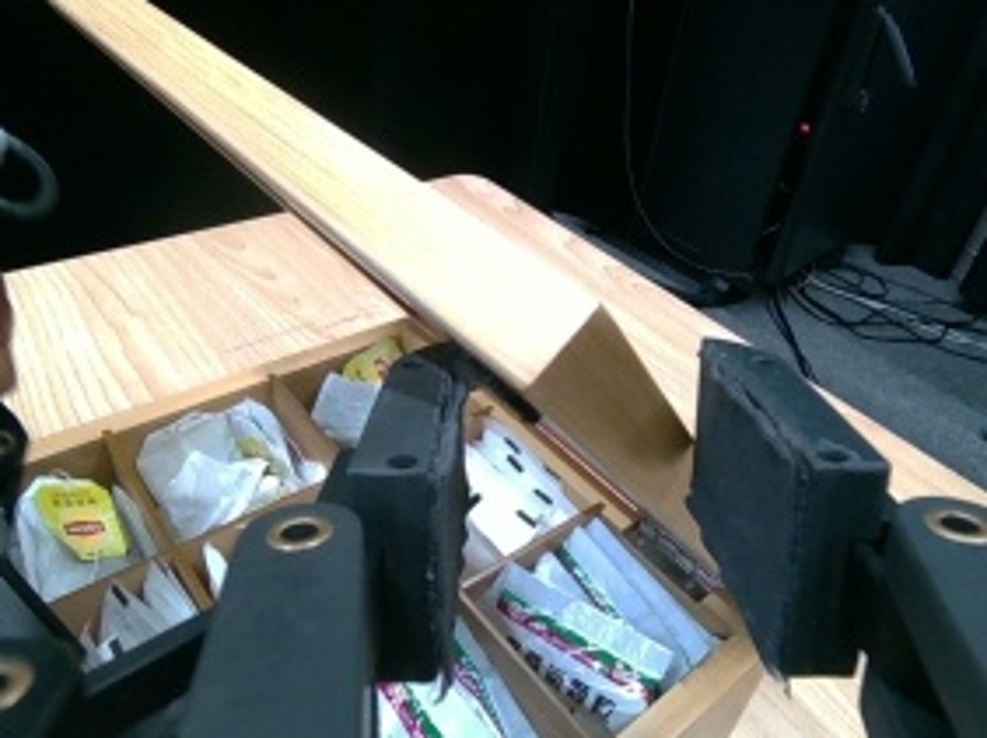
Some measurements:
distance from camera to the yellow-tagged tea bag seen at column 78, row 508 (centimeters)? 27.4 centimeters
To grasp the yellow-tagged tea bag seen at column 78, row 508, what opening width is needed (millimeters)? 22 millimeters
